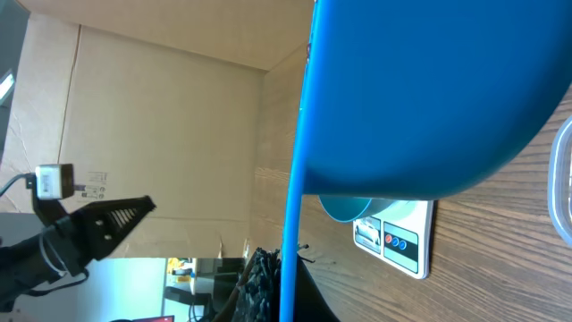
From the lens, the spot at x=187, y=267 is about 3732 mm away.
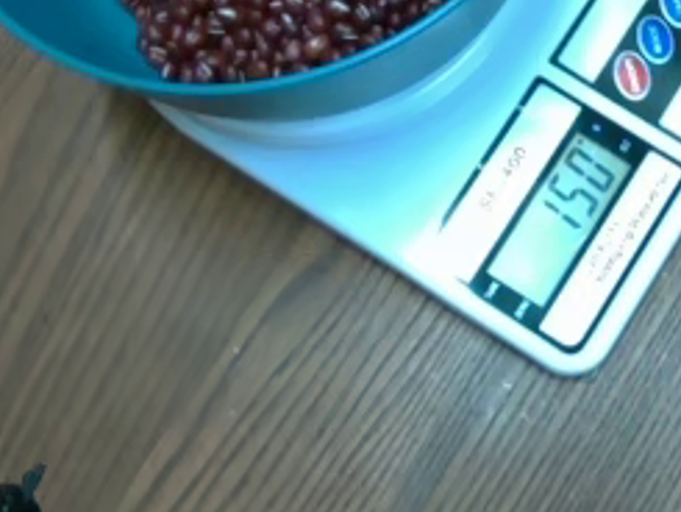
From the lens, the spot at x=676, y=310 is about 267 mm away.
